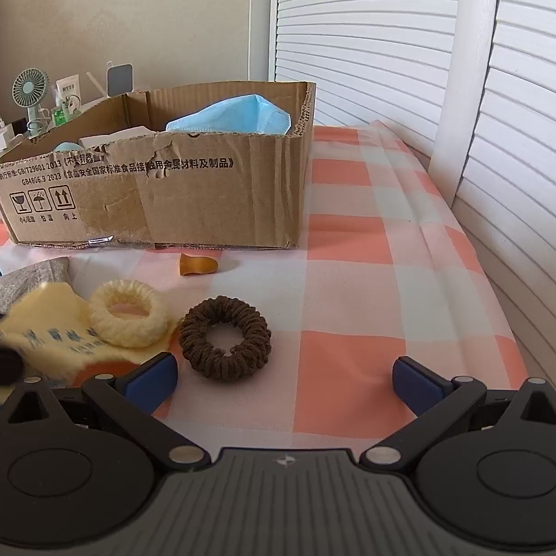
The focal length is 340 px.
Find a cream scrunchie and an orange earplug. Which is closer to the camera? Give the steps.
Cream scrunchie: pixel (141, 332), depth ≈ 15.0 cm
Orange earplug: pixel (191, 265), depth ≈ 19.8 cm
Compare the depths: 15.0 < 19.8
Closer to the camera: cream scrunchie
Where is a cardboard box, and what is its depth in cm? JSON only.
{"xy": [163, 188], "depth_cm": 18.4}
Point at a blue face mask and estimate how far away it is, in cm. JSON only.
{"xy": [248, 114], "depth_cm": 29.8}
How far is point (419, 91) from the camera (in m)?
0.37
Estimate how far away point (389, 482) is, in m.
0.05
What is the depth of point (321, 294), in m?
0.19
